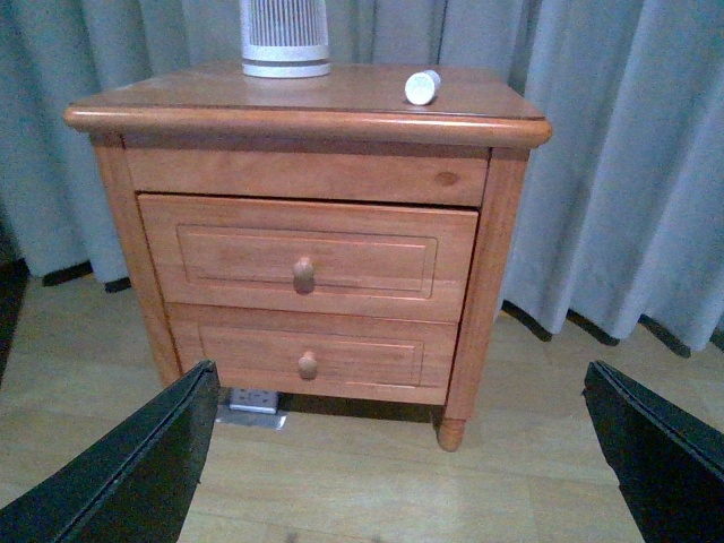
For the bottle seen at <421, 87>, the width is 0.032 metres.
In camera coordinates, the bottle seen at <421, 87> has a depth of 0.439 metres.
